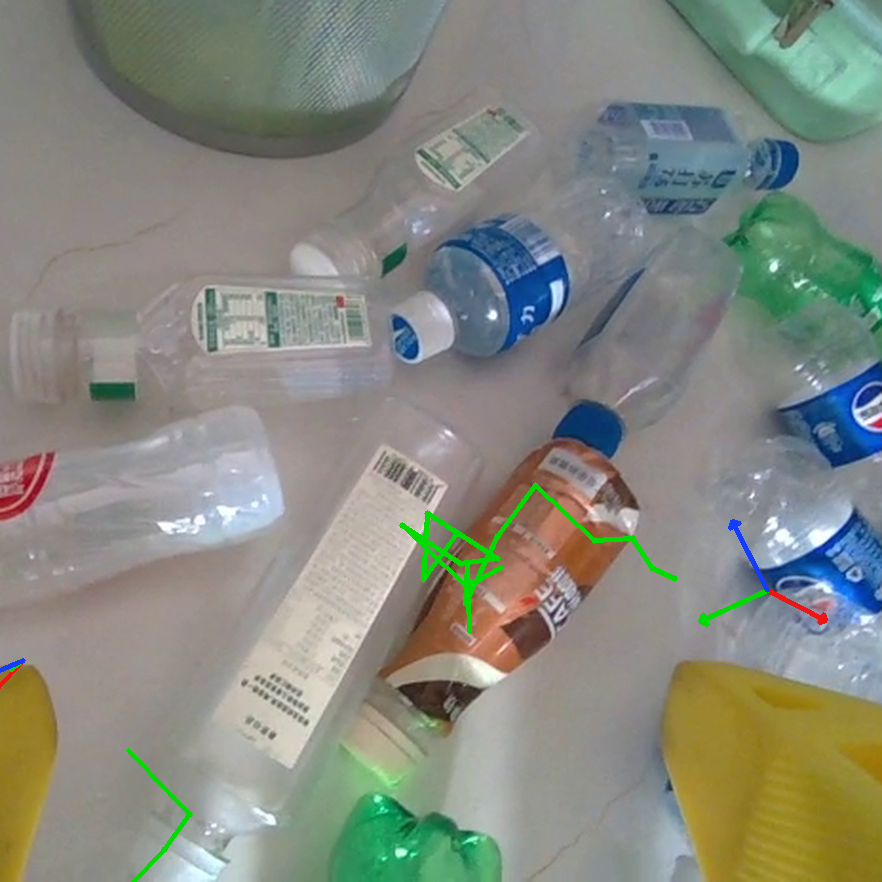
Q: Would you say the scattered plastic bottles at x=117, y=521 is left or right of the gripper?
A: Left
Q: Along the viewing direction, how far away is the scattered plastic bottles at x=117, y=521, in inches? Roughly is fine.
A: About 11 inches
